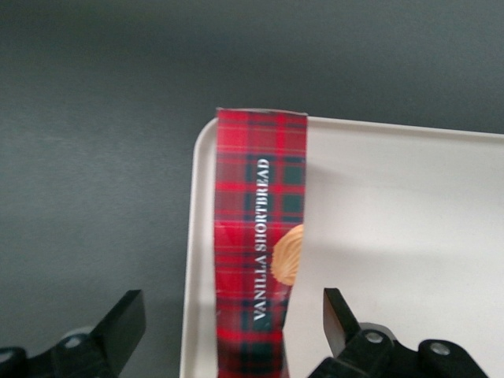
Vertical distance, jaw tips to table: 68 millimeters
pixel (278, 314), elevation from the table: 105 millimeters
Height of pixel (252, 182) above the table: 108 millimeters
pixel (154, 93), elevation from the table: 0 millimeters
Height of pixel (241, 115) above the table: 108 millimeters
